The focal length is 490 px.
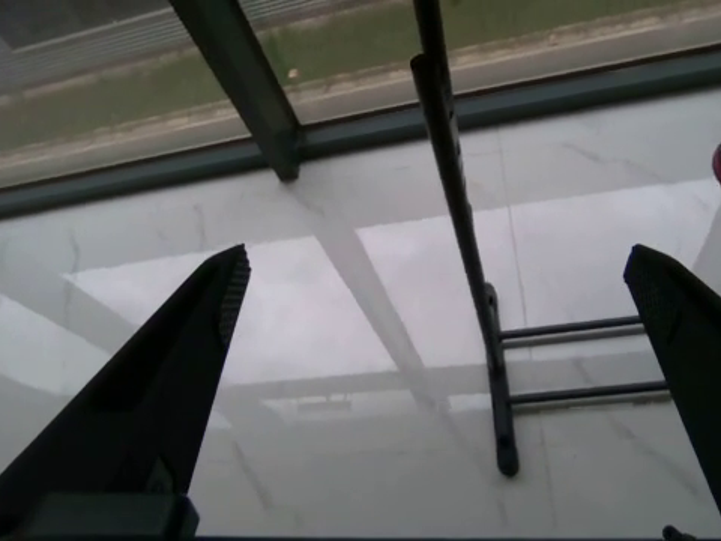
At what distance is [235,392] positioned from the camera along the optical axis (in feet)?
3.876

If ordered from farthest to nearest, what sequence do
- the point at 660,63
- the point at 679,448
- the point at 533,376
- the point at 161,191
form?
the point at 161,191, the point at 660,63, the point at 533,376, the point at 679,448

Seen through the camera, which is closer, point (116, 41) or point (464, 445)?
point (464, 445)

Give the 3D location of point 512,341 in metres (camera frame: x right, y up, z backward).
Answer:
(0.335, -0.157, -1.050)

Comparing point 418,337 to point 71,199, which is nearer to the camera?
point 418,337

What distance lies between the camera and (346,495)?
0.982 metres

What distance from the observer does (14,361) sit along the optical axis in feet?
4.653

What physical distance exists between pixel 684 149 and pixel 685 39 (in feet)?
1.069

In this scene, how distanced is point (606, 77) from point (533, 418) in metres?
0.954

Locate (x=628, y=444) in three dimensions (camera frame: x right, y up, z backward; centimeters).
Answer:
(50.4, -32.6, -87.8)

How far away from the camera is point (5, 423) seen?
1.317 m

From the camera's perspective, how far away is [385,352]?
1127 millimetres

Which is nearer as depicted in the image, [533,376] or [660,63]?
[533,376]

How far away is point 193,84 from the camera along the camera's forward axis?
144.3cm

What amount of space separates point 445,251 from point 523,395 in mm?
411

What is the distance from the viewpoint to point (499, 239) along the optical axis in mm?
1194

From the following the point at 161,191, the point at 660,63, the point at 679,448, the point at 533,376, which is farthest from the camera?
the point at 161,191

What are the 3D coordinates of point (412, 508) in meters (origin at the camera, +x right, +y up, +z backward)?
(0.101, -0.459, -0.930)

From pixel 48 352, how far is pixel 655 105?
1.793m

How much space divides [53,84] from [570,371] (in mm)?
1590

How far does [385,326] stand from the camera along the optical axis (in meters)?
1.160

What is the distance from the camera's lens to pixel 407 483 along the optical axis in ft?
3.146

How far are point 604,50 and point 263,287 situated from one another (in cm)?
112.6
